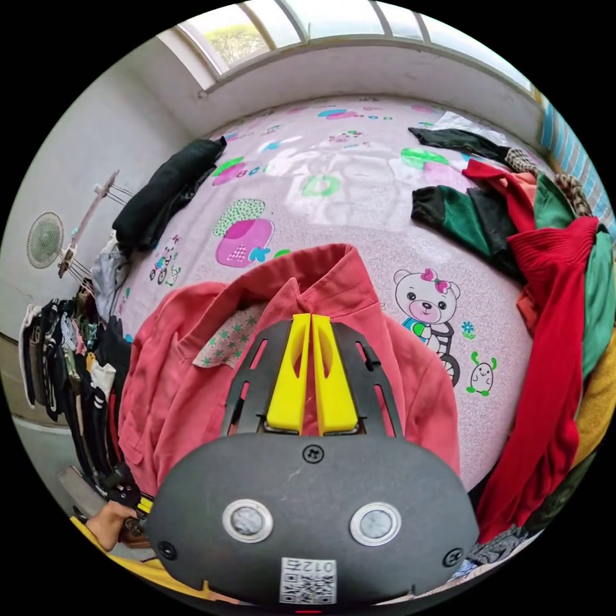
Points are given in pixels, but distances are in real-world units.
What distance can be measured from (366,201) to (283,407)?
0.341 m

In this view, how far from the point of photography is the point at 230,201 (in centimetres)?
38.5

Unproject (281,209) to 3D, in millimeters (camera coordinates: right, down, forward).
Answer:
(-56, -211, 323)

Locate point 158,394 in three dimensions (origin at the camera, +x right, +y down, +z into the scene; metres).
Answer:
(-0.275, 0.145, 0.239)

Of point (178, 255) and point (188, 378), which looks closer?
point (188, 378)

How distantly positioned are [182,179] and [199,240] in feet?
1.157

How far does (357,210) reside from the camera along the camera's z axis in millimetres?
277

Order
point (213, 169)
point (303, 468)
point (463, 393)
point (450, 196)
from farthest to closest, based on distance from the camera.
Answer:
point (213, 169)
point (450, 196)
point (463, 393)
point (303, 468)

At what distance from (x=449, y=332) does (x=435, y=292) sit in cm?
5.8

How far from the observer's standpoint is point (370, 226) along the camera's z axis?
26.2 cm

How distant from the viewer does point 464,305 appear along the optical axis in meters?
0.193

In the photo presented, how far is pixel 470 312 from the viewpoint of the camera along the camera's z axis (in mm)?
188

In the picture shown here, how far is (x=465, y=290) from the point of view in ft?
0.647

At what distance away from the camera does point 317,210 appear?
29.8 centimetres

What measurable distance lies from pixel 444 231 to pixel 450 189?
10.4 centimetres

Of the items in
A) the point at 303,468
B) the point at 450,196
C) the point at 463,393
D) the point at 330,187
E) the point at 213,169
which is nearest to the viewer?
the point at 303,468

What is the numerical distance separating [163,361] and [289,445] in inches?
12.87

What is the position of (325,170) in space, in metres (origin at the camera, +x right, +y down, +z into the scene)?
(0.035, -0.328, 0.332)

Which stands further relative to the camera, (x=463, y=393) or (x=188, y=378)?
(x=188, y=378)

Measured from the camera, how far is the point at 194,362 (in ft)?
0.749

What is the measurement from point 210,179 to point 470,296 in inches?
31.50

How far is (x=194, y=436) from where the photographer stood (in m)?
0.233

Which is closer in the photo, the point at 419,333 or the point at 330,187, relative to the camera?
the point at 419,333
